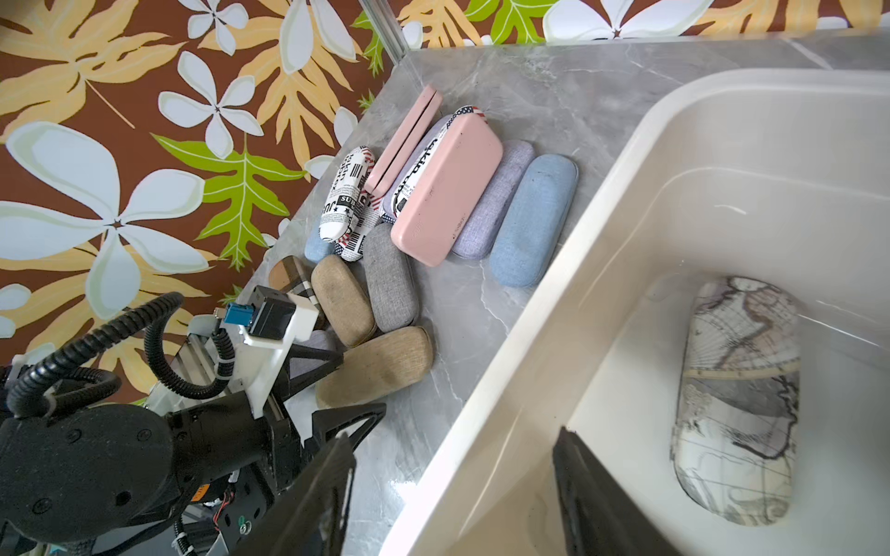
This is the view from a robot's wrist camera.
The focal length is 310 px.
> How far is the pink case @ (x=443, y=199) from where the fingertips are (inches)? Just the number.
11.5
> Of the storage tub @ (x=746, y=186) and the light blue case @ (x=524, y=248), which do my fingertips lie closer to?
storage tub
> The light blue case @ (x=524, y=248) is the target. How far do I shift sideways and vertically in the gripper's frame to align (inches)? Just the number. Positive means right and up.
[3.4, -1.5]
